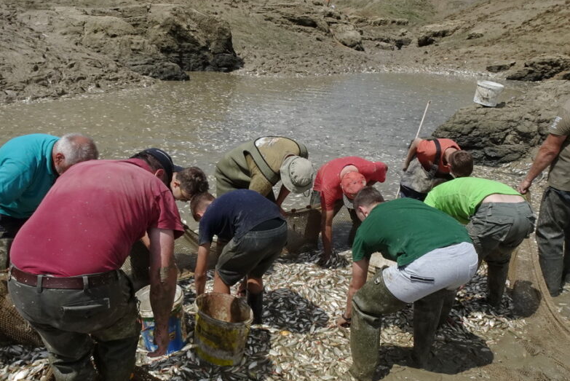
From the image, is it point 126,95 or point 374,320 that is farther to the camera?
point 126,95

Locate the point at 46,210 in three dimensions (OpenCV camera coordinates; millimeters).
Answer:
(-1295, 113, 2477)

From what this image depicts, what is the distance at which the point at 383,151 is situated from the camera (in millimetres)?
10546

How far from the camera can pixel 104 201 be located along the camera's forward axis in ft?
8.23

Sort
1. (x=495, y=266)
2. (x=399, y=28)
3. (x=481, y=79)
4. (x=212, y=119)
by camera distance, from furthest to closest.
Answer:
1. (x=399, y=28)
2. (x=481, y=79)
3. (x=212, y=119)
4. (x=495, y=266)

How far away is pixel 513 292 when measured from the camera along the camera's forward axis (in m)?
4.86

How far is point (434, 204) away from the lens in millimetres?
4559

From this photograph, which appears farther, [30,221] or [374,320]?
[374,320]

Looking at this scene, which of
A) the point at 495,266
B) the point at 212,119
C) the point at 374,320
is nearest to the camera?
the point at 374,320

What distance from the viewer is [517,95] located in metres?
17.8

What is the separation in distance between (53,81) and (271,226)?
12.0 m

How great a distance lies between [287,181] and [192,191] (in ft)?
3.73

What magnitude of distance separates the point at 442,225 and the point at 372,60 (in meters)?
25.1

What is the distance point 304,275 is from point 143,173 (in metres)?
2.94

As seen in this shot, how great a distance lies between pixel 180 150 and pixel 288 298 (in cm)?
568

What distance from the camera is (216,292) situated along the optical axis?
3.94m

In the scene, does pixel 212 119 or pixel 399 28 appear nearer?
pixel 212 119

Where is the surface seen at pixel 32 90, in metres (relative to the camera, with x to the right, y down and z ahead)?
(-6.83, -2.69, 12.42)

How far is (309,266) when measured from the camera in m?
5.49

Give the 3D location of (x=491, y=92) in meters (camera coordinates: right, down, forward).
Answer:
(4.82, -2.28, 10.60)

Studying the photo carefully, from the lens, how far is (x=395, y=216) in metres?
3.37

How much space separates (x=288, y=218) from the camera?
17.9ft

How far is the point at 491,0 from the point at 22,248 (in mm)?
39362
